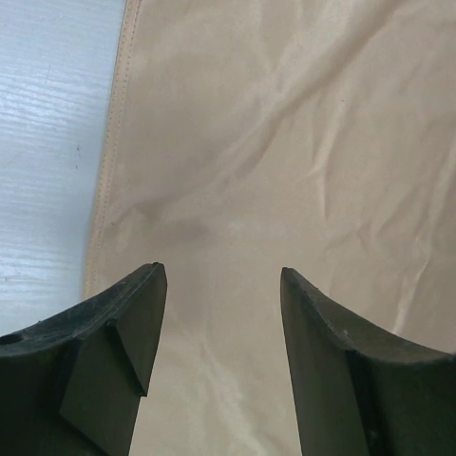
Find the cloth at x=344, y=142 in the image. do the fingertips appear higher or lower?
The fingertips are lower in the image.
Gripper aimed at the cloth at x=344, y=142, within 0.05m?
No.
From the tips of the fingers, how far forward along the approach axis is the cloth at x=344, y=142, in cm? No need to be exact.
12cm ahead.
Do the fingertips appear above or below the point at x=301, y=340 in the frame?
In the frame, the fingertips are above the point at x=301, y=340.
